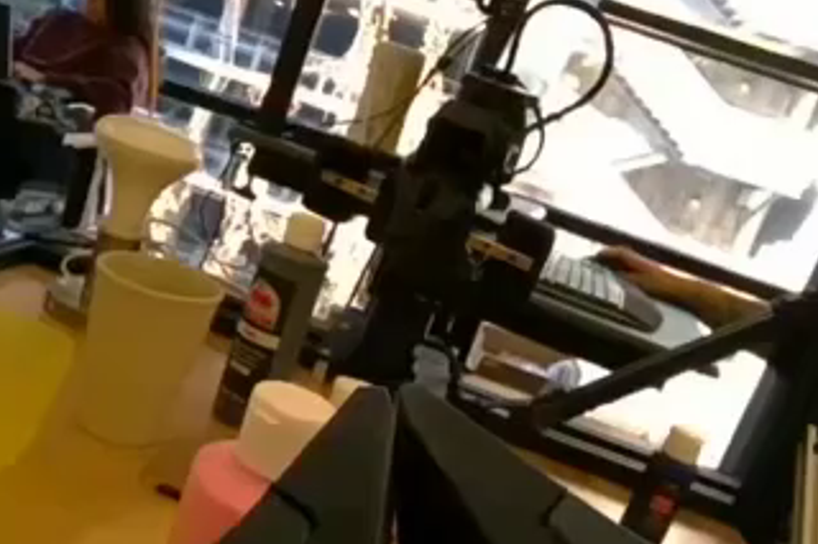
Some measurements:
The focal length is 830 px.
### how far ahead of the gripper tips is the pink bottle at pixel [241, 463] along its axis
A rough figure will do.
~12 centimeters

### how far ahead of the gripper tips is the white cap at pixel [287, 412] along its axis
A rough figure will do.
~12 centimeters

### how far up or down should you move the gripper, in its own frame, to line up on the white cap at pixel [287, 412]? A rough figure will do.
7 centimeters down

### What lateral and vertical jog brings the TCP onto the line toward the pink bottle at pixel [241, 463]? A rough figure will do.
3 centimeters left, then 8 centimeters down

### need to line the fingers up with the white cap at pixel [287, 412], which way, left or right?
left

